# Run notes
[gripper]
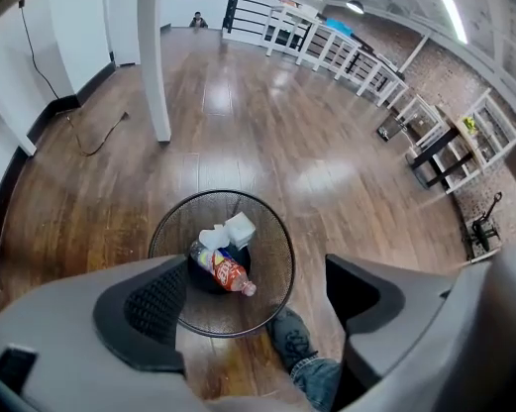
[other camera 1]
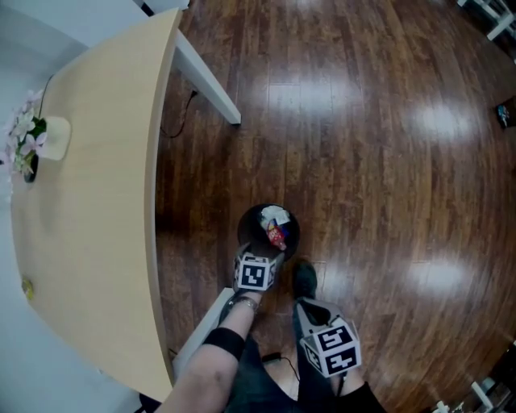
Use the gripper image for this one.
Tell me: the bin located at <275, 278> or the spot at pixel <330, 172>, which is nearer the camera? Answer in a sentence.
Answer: The closer one is the bin located at <275, 278>.
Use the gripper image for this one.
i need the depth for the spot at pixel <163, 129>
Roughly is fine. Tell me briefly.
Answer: Around 492 mm.
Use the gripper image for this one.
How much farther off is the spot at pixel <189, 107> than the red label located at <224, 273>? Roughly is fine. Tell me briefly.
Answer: Around 350 mm, I think.
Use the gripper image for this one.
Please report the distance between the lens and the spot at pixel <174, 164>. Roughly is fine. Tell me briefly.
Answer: 533 mm or so.
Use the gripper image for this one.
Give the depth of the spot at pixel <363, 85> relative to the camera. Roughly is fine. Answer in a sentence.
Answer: It's about 1787 mm away.
